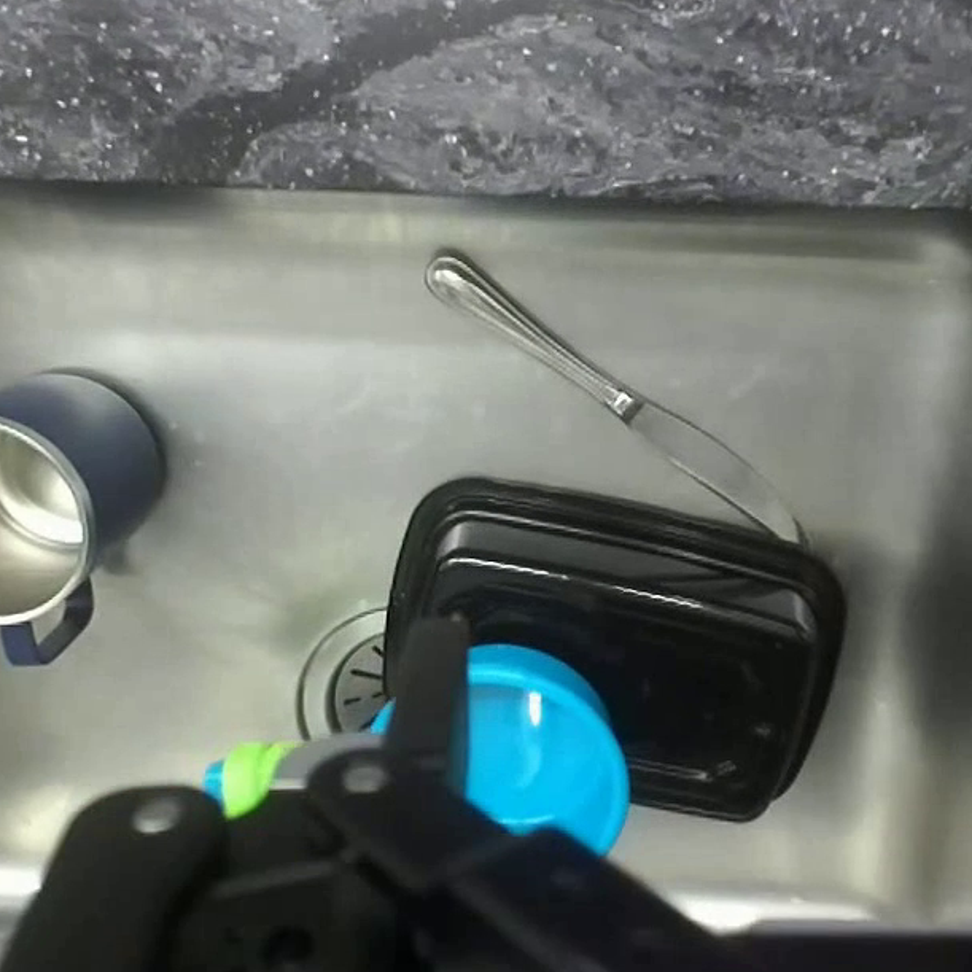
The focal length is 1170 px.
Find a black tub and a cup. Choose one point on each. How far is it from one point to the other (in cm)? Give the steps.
Black tub: pixel (653, 662), depth ≈ 53.9 cm
Cup: pixel (115, 451), depth ≈ 50.9 cm
Offset across the image ≈ 25.5 cm
Depth offset = 53.9 − 50.9 = 3.0 cm
Distance = √(offset across the image² + depth offset²) = √(25.5² + 3.0²) = 25.7 cm
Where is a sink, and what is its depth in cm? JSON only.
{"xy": [272, 353], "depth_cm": 54.3}
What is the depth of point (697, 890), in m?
0.63
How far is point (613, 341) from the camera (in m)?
0.53
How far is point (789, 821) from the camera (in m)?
0.61
